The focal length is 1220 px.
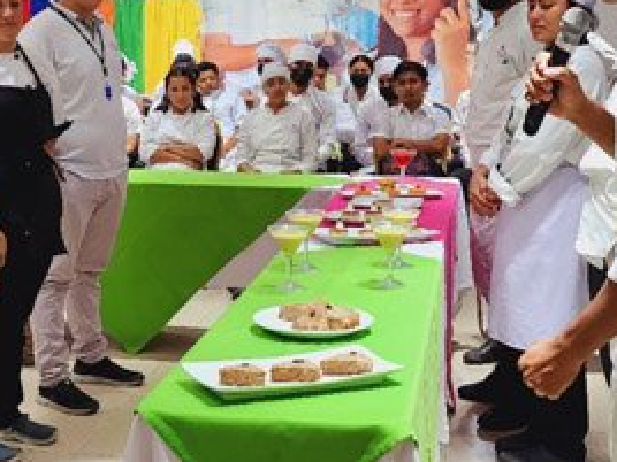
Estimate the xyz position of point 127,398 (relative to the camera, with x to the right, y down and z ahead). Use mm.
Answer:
(-655, 606, 4404)

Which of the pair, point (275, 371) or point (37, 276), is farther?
point (37, 276)

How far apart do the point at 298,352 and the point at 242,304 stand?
335 millimetres

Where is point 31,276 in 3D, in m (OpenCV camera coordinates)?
(-0.88, 0.15, 3.81)

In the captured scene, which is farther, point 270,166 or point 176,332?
point 270,166

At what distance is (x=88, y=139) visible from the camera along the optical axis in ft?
13.5

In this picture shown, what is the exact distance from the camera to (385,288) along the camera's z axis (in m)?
2.66

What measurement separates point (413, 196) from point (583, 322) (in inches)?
85.7

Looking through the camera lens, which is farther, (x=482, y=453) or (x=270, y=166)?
(x=270, y=166)

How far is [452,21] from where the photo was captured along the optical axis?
9219 millimetres

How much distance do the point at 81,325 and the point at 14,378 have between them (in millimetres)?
641

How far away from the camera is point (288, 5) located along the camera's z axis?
9.44 meters

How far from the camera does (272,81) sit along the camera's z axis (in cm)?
661

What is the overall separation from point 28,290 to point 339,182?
1.54m

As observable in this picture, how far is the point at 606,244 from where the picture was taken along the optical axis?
10.3 feet

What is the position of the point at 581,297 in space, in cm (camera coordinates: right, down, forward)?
(80, 20, 367)

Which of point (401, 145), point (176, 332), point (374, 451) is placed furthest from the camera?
point (401, 145)

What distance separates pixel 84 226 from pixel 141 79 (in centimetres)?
569

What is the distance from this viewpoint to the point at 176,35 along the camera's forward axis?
9.67 metres

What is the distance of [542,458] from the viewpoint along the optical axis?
3.68 meters

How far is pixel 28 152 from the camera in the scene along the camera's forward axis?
12.3 ft

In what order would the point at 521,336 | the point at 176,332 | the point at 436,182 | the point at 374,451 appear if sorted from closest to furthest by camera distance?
1. the point at 374,451
2. the point at 521,336
3. the point at 436,182
4. the point at 176,332

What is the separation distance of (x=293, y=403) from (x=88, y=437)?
88.0 inches
